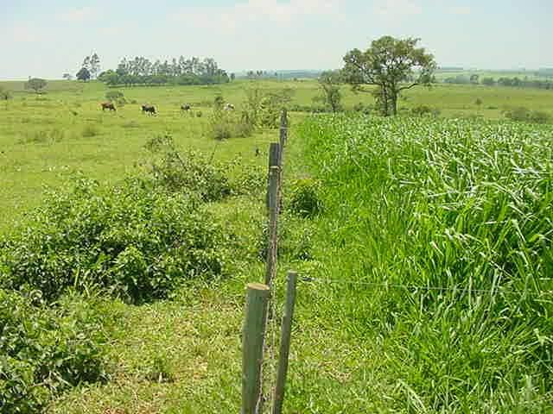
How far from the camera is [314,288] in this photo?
17.3 feet

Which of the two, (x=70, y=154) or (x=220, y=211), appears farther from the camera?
(x=70, y=154)

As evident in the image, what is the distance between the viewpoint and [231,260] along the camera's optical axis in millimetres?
6359

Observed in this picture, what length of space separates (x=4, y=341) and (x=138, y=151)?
14.9m

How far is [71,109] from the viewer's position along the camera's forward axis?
3588cm

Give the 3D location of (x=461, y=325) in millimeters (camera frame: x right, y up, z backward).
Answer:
(1249, -800, -3438)

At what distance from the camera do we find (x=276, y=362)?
390 cm

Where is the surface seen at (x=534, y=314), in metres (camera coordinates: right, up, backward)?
(1.78, -0.74, -3.53)

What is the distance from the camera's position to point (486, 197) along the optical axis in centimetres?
420

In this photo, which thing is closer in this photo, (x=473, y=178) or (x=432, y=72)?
(x=473, y=178)

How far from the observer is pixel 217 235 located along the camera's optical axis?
21.9ft

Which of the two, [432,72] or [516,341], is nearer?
[516,341]

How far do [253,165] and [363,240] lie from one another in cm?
845

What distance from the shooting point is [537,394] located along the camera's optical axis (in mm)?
3199

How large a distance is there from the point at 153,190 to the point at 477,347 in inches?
226

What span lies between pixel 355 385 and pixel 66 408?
2080 mm

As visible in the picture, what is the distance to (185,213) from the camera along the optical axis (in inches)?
262

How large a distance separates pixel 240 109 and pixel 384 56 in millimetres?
29126

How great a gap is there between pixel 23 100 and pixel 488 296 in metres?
49.0

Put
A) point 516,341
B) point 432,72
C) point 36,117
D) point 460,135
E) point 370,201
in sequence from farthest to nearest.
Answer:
1. point 432,72
2. point 36,117
3. point 460,135
4. point 370,201
5. point 516,341

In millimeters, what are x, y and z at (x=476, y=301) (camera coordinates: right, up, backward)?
(1399, -662, -3568)

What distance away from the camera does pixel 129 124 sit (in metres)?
27.3

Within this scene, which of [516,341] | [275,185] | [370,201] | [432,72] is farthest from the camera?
[432,72]
